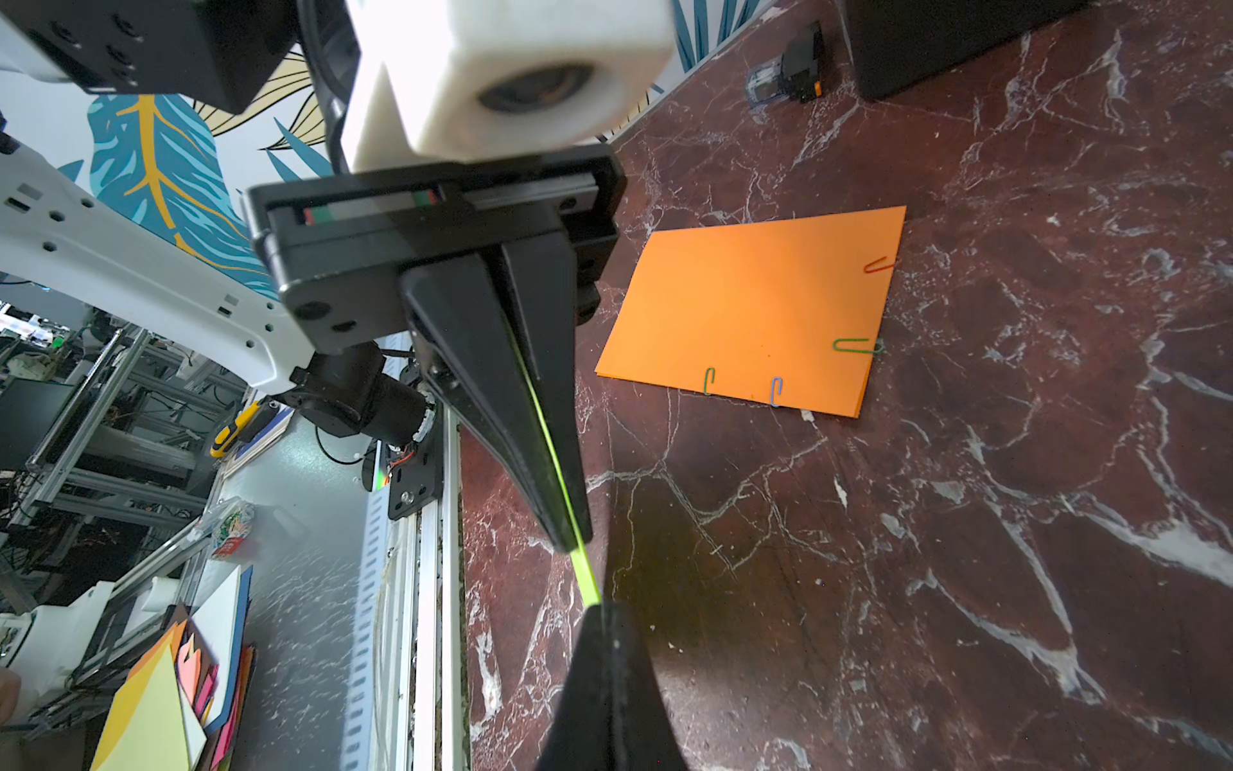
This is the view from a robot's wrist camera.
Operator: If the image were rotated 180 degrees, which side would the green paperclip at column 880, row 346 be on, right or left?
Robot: Left
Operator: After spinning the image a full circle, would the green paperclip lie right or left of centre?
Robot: Right
